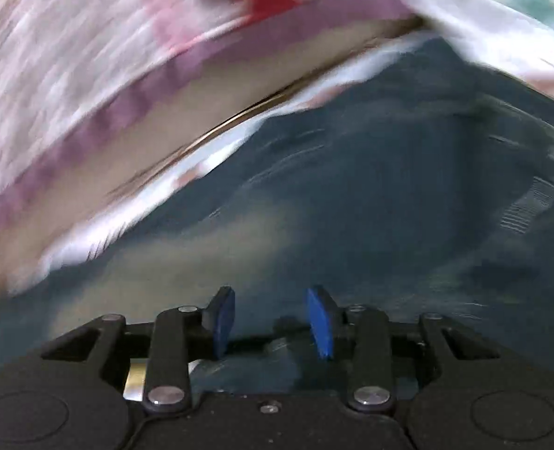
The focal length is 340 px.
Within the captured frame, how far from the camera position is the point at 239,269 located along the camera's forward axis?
0.24 meters

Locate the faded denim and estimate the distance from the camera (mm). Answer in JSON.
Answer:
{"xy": [389, 220], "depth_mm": 216}

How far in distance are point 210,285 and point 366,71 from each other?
299 mm

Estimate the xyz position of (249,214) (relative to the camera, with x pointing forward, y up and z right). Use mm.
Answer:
(274, 8, -22)

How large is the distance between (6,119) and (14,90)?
1.88 inches

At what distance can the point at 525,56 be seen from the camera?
0.861 ft

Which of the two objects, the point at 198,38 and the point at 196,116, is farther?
the point at 196,116

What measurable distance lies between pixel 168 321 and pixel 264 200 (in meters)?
0.19

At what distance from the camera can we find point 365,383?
61mm

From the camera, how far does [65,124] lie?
39.7 cm

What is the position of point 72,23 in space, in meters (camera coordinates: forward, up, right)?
(0.316, 0.246, -0.250)

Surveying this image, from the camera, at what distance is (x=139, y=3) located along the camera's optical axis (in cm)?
32.4

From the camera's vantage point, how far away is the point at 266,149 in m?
0.33

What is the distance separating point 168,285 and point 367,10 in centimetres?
40.2

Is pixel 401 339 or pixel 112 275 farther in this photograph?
pixel 112 275

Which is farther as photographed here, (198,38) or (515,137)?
(198,38)

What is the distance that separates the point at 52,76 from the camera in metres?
0.35

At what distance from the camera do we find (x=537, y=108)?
21.9 cm
